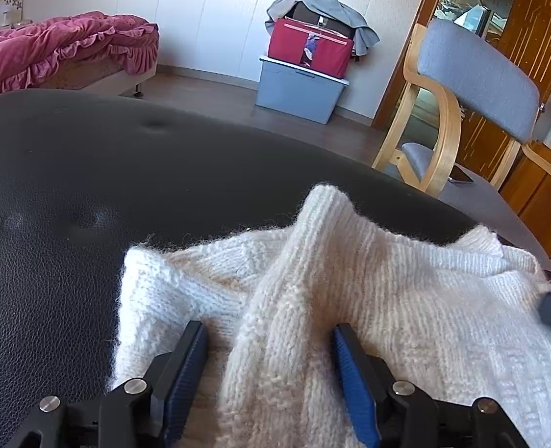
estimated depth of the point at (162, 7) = 177 centimeters
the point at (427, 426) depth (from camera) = 6 centimeters
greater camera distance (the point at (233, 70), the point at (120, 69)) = the point at (233, 70)
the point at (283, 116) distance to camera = 187 centimeters
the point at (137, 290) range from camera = 12 centimeters
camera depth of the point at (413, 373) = 11 centimeters
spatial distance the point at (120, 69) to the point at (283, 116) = 104 centimeters
